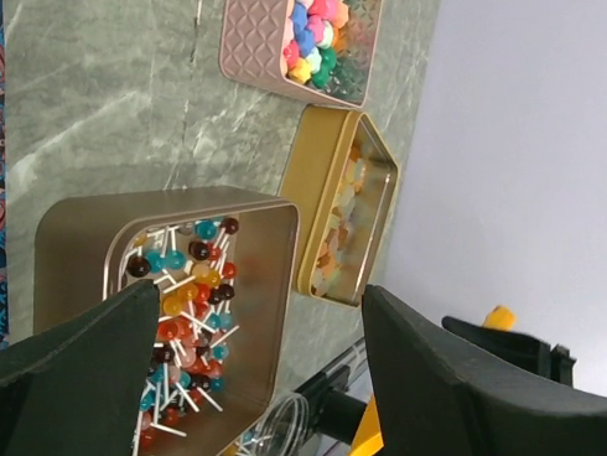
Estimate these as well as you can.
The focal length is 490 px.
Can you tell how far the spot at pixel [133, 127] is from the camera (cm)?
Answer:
28.3 cm
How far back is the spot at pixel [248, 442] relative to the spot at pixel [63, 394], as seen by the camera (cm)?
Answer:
39.4 cm
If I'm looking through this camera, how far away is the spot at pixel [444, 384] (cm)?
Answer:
7.7 cm
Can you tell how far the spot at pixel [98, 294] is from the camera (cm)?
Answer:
21.8 cm
